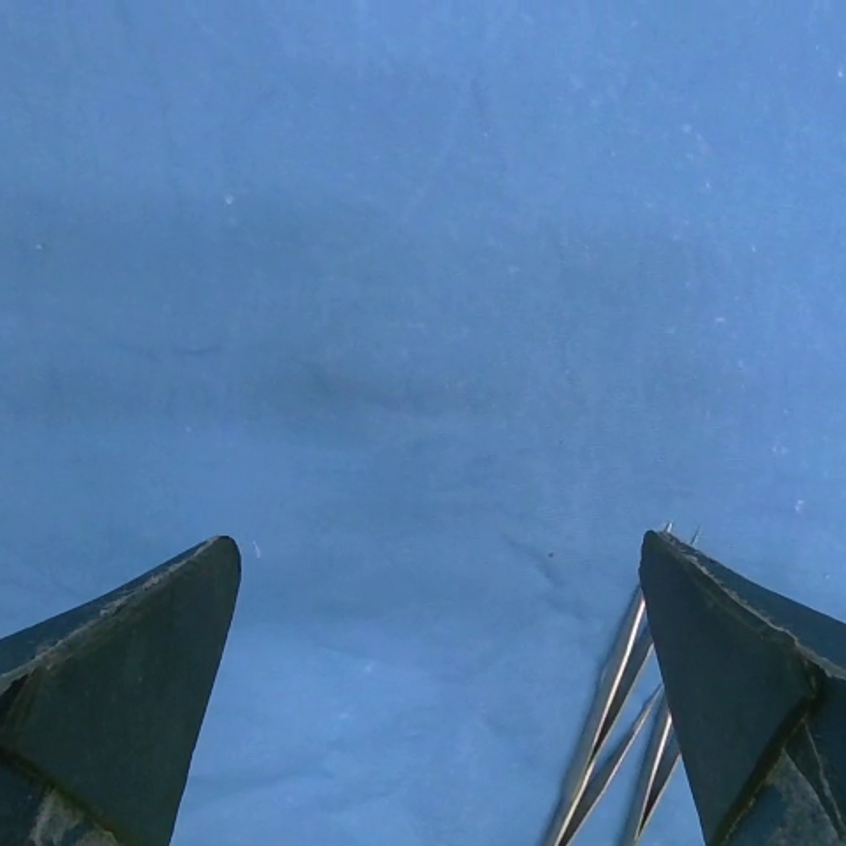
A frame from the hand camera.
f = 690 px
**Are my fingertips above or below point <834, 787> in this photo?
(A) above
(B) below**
A

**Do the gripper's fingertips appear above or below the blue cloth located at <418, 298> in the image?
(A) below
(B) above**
A

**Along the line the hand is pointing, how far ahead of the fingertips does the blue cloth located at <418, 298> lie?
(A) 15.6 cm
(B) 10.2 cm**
B

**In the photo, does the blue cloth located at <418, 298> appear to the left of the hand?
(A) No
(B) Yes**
B

